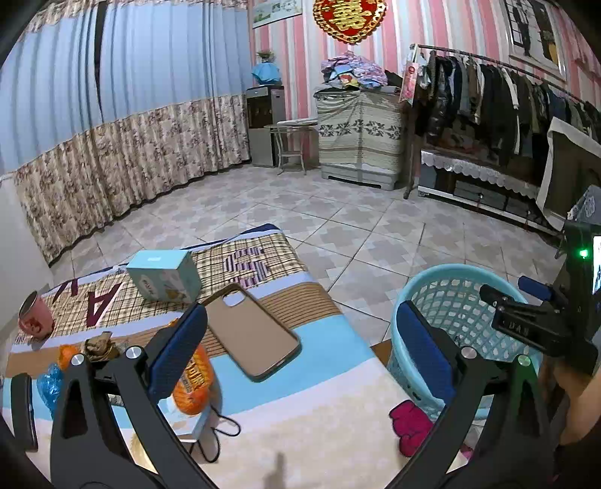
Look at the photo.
**The surface at (x=419, y=213) vs the surface at (x=274, y=147): is the first one farther from the camera?
Options: Yes | No**
No

**Need depth of the surface at (x=358, y=71) from the camera.
Options: 1.56 m | 2.72 m**
1.56 m

**Which is farther away in this picture, the surface at (x=283, y=60) or the surface at (x=469, y=198)?
Options: the surface at (x=283, y=60) | the surface at (x=469, y=198)**
the surface at (x=283, y=60)

**0.78 m — is the surface at (x=372, y=242) closer than that to the camera?
Options: Yes | No**
No

**Work out how far the surface at (x=120, y=173) is from the surface at (x=372, y=242).
Options: 6.81 m | 3.96 m | 2.30 m**
2.30 m

**Distance of the surface at (x=469, y=198) relative to the surface at (x=274, y=147)?
Options: 22.99 m | 10.51 m | 2.19 m | 4.80 m**
2.19 m

